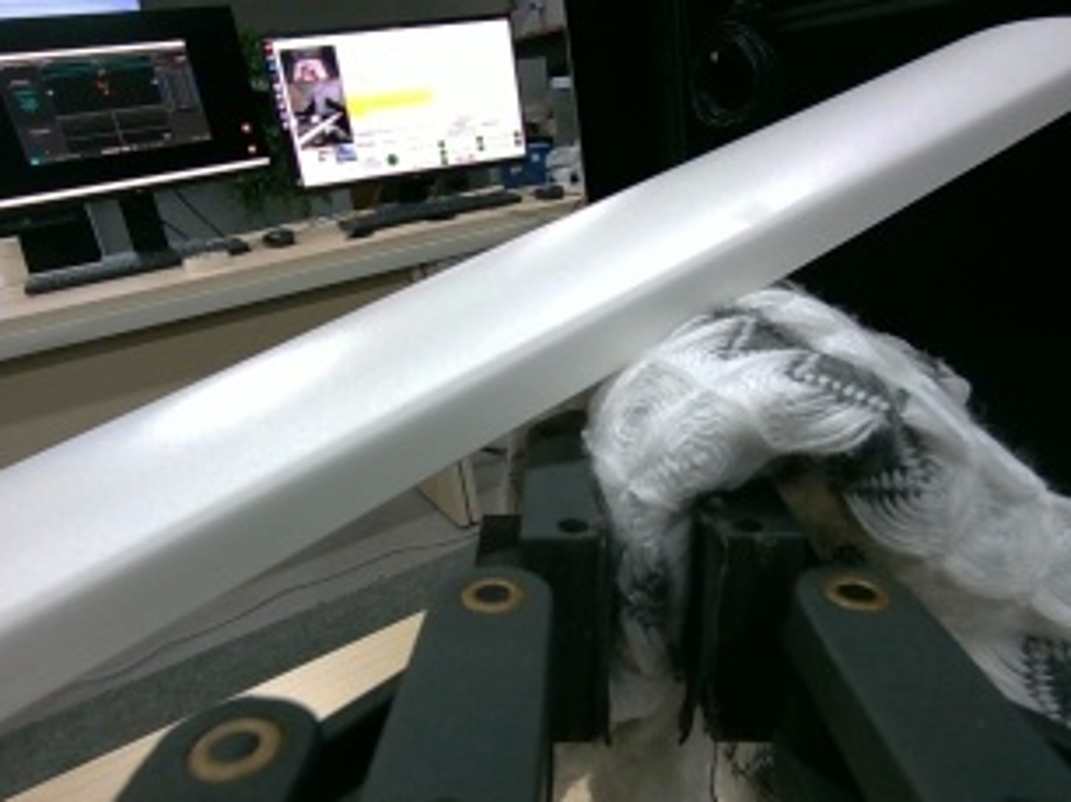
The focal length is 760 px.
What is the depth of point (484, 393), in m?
0.086
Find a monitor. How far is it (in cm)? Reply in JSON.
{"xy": [393, 96], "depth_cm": 186.4}
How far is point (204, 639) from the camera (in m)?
1.660
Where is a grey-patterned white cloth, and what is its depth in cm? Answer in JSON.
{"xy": [775, 386], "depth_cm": 8.2}
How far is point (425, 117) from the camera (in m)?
1.905
